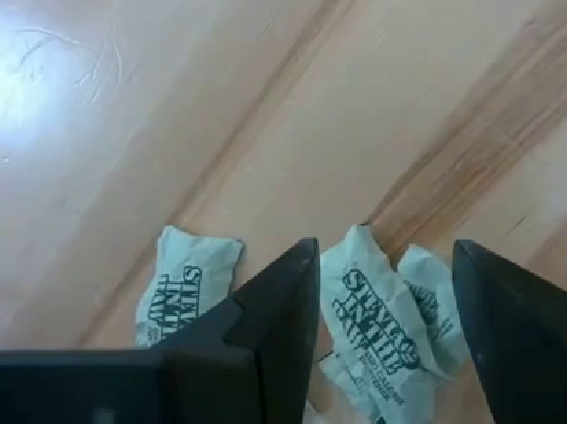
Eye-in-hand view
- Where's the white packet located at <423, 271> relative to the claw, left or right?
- Right
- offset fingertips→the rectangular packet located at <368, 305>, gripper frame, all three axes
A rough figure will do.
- 0 in to the left, 1 in down and 1 in forward
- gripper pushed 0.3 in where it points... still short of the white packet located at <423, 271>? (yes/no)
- Yes
